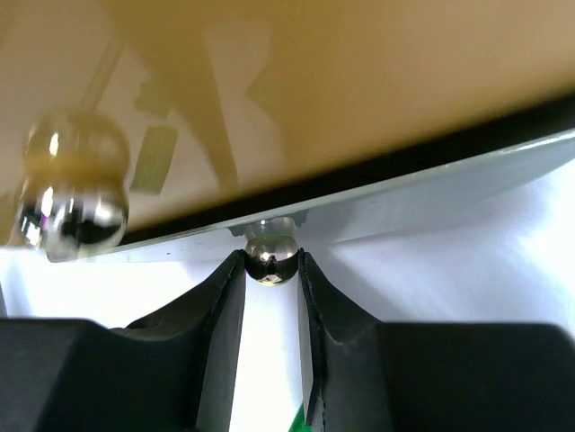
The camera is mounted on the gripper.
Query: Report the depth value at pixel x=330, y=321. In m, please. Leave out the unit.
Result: 0.08
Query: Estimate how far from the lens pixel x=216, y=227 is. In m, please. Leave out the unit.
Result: 0.13
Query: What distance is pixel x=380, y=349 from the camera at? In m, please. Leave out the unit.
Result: 0.03
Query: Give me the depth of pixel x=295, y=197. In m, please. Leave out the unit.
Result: 0.11
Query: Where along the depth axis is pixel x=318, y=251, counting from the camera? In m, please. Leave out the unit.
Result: 0.20
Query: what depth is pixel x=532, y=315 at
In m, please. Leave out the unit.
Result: 0.14
